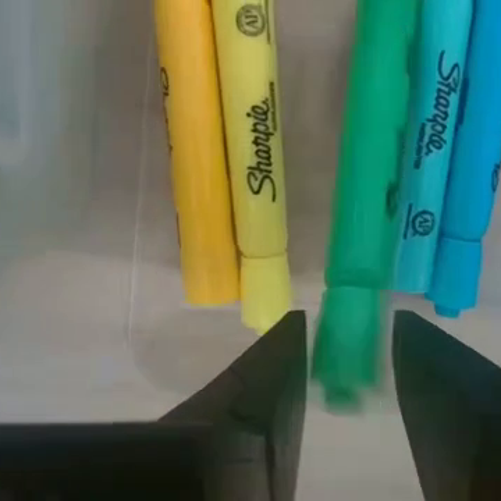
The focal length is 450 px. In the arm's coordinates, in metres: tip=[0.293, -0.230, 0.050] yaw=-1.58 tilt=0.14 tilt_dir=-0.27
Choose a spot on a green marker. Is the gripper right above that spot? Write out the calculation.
Green marker: at (376, 110)
Going straight down, the gripper lands at: (350, 322)
Gap right in the image ≈ 0.008 m
Gap up in the image ≈ 0.053 m
Image right, in the arm's axes = (cos(yaw), sin(yaw)) = (cos(-1.58), sin(-1.58)) = (-0.009, -1.000)
Image up, in the arm's axes = (-sin(yaw), cos(yaw)) = (1.000, -0.009)
Move = gap right × image right + gap up × image up = 0.008 × (-0.009, -1.000) + 0.053 × (1.000, -0.009) = (0.053, -0.008) m
Target = tip + move = (0.293, -0.230) + (0.053, -0.008) = (0.346, -0.238) m
Length of the move = √(0.053² + (-0.008)²) = 0.054 m
Lined up (within 0.02 m)? 0.054 ≥ 0.02, so no
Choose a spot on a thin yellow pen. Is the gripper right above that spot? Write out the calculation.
Thin yellow pen: at (188, 56)
Going straight down, the gripper lands at: (350, 322)
Gap right in the image ≈ -0.044 m
Gap up in the image ≈ 0.069 m
Image right, in the arm's axes = (cos(yaw), sin(yaw)) = (cos(-1.58), sin(-1.58)) = (-0.009, -1.000)
Image up, in the arm's axes = (-sin(yaw), cos(yaw)) = (1.000, -0.009)
Move = gap right × image right + gap up × image up = -0.044 × (-0.009, -1.000) + 0.069 × (1.000, -0.009) = (0.069, 0.043) m
Target = tip + move = (0.293, -0.230) + (0.069, 0.043) = (0.362, -0.187) m
Length of the move = √(0.069² + 0.043²) = 0.081 m
Lined up (within 0.02 m)? 0.081 ≥ 0.02, so no
